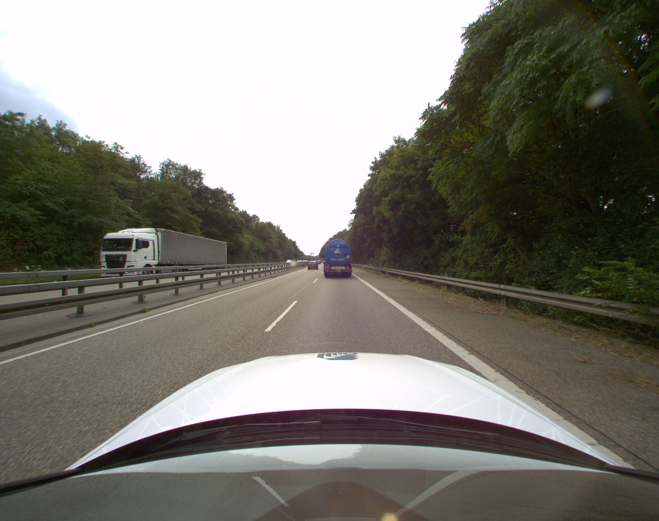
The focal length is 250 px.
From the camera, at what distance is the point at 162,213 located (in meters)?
34.5

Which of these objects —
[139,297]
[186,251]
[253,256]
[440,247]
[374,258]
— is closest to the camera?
[139,297]

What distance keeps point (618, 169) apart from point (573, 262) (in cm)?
262

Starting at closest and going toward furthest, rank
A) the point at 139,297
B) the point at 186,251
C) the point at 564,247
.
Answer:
the point at 564,247
the point at 139,297
the point at 186,251

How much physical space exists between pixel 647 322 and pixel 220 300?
11.2 m

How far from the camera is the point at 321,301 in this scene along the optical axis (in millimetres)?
9555

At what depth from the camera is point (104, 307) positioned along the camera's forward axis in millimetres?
7615

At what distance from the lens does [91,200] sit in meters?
23.1

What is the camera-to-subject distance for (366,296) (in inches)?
411

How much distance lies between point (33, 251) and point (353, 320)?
31.2 m

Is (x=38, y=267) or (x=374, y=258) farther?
(x=374, y=258)

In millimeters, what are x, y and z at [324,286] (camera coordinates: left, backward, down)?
(599, -14501, 1619)

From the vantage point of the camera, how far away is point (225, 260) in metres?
33.8

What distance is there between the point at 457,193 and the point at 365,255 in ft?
153

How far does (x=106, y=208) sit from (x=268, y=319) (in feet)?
92.4

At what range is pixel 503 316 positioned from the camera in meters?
6.47

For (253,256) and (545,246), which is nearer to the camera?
(545,246)

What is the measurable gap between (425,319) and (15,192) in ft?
101

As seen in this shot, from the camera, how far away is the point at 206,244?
93.5 ft

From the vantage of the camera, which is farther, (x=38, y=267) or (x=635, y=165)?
(x=38, y=267)

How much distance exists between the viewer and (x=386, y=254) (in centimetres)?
3669

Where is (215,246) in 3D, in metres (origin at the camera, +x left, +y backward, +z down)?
(14.93, -30.99, -1.56)

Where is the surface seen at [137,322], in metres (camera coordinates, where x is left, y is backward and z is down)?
(5.11, -6.42, 1.62)
